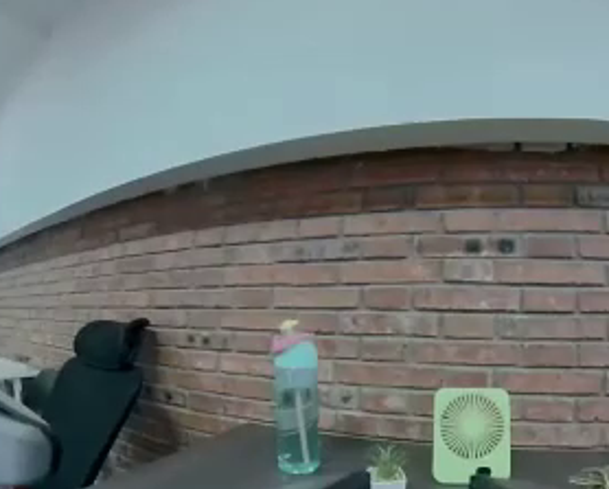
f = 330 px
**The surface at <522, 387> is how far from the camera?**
around 53.1 centimetres

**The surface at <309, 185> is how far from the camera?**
around 89.6 centimetres

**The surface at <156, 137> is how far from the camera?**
around 104.4 centimetres

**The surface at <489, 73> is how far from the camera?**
around 59.3 centimetres

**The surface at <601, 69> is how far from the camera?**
around 48.0 centimetres

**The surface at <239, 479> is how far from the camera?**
around 51.3 centimetres

